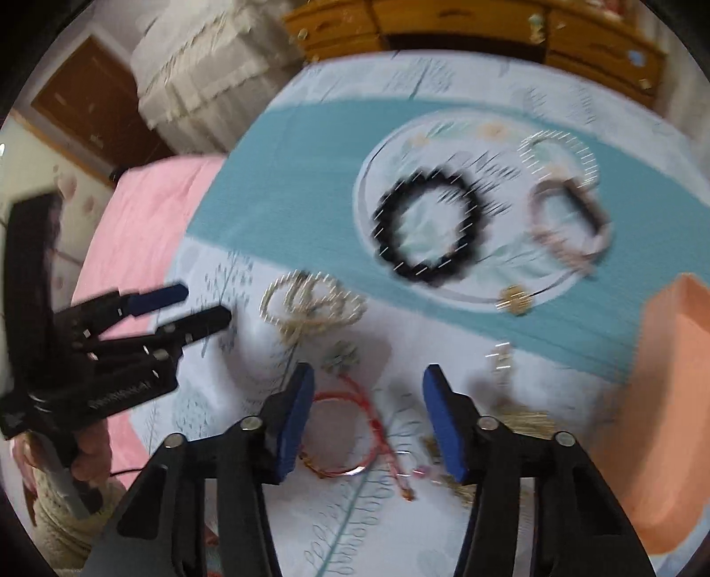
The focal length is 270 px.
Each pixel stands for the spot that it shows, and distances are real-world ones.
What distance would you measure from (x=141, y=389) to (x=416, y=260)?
0.580ft

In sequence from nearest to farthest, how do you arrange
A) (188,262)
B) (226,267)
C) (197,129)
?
(226,267)
(188,262)
(197,129)

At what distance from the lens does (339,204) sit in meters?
0.212

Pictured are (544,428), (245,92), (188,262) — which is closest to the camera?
(544,428)

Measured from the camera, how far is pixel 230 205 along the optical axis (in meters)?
0.266

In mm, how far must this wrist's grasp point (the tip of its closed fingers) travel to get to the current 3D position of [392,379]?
36

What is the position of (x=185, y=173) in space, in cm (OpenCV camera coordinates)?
(-54.3, -39.4, 60.6)

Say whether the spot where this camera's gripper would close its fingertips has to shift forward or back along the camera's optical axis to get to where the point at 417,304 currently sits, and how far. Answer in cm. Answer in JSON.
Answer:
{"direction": "forward", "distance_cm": 4.0}

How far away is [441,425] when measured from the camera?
8.0 centimetres

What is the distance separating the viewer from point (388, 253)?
18.0cm

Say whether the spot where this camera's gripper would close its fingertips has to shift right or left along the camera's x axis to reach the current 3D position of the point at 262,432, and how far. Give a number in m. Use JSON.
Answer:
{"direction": "left", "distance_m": 0.032}

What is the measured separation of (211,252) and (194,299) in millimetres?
53

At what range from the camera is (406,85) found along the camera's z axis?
24.2 centimetres

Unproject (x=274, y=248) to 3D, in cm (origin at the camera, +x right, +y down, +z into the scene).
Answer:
(-7.9, -4.9, 22.1)

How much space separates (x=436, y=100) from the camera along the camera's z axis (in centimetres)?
21.9

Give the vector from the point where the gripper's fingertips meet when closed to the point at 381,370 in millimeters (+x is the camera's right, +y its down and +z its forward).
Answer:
(8, 4, 35)

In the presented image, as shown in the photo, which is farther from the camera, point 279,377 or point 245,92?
point 245,92

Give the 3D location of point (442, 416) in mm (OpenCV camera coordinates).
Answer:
(25, 37, 82)

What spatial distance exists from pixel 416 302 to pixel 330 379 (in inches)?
2.94

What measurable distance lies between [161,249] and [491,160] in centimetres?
70.5

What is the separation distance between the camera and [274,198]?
24.2 centimetres

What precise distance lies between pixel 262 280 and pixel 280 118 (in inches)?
9.94

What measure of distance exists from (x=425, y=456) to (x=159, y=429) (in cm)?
28.6

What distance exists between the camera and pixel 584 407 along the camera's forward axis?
11.6 cm

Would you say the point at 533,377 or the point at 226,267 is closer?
the point at 533,377

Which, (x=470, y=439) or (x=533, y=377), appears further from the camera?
(x=533, y=377)

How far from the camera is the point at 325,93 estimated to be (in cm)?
28.4
